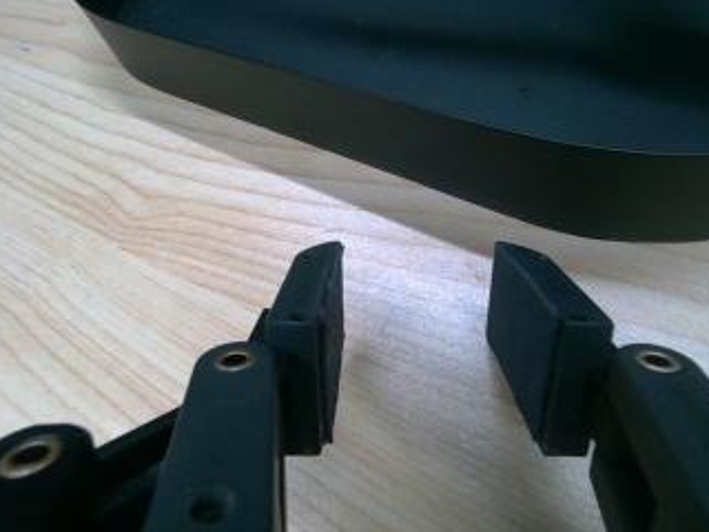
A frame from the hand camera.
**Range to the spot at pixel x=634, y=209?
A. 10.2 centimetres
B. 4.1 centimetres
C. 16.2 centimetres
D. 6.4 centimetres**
A. 10.2 centimetres

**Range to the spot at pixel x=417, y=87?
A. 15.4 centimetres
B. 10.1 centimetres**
A. 15.4 centimetres

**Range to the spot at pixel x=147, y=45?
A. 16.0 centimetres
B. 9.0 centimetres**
A. 16.0 centimetres

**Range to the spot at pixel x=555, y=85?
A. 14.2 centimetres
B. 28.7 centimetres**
A. 14.2 centimetres

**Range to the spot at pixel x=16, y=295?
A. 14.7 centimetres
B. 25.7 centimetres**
A. 14.7 centimetres

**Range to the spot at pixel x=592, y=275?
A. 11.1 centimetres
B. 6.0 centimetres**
A. 11.1 centimetres

